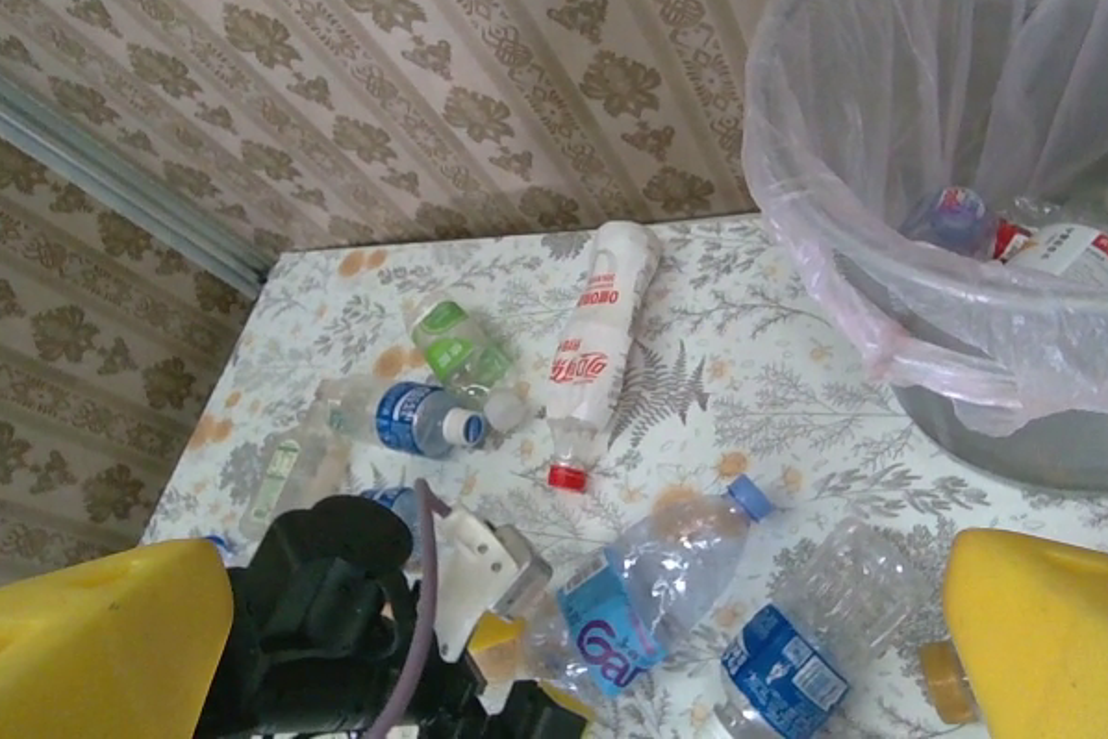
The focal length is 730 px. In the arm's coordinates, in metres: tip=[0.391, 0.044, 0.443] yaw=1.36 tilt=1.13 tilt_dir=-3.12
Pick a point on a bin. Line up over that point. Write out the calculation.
Bin: at (1018, 425)
Where the gripper would land: below the picture
Offset right in the picture ≈ 0.084 m
Offset up in the picture ≈ 0.100 m
Picture right, in the arm's axes = (cos(yaw), sin(yaw)) = (cos(1.36), sin(1.36)) = (0.209, 0.978)
Picture up, in the arm's axes = (-sin(yaw), cos(yaw)) = (-0.978, 0.209)
Move = offset right × picture right + offset up × picture up = 0.084 × (0.209, 0.978) + 0.100 × (-0.978, 0.209) = (-0.080, 0.103) m
New position = tip + move = (0.391, 0.044) + (-0.080, 0.103) = (0.311, 0.147) m
Distance to move = √((-0.080)² + 0.103²) = 0.130 m
Lined up before the move (within 0.02 m)? 0.130 ≥ 0.02, so no
